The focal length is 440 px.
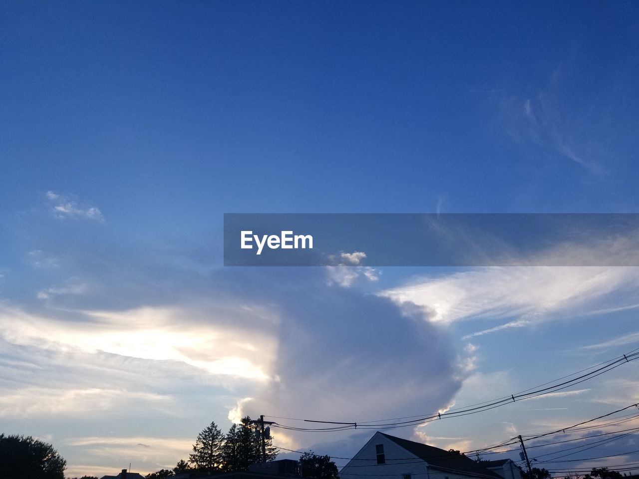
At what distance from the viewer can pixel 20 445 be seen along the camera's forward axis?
2158 inches

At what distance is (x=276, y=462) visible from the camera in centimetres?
3569

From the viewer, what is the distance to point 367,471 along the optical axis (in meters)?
48.9

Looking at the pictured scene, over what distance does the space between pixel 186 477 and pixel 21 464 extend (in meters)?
35.2

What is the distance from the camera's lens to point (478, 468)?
189 ft

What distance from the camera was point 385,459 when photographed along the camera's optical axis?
48.1 metres

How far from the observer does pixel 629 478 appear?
67688mm

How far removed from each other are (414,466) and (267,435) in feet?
53.3

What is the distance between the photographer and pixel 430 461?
46.7 meters

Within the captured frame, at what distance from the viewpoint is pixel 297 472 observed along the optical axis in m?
40.5

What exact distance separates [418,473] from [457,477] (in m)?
7.01

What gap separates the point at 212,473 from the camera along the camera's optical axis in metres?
31.6

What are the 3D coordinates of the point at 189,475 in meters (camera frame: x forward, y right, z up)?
(32.47, -9.54, -17.34)

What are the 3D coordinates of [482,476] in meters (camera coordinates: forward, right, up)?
(55.22, 20.33, -29.55)

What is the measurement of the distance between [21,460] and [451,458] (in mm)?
51793

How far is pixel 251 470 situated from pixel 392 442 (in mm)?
20912

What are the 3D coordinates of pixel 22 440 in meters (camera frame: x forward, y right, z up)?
(55.97, -37.52, -25.41)
